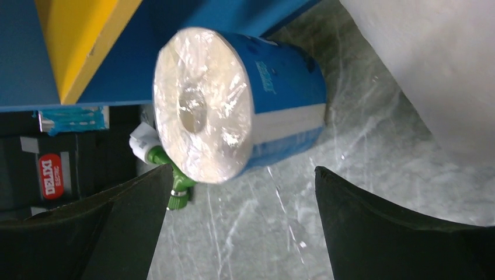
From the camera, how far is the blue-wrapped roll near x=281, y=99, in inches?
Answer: 6.4
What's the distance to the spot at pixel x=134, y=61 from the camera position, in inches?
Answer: 13.1
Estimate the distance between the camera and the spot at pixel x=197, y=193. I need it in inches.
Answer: 14.8
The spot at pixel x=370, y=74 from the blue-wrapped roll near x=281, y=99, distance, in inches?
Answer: 3.2
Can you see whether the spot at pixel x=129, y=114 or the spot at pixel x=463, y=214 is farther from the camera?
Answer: spot at pixel x=129, y=114
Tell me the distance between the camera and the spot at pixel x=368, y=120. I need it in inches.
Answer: 7.8
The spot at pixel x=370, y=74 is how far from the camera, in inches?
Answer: 7.6
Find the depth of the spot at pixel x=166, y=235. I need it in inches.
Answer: 18.4
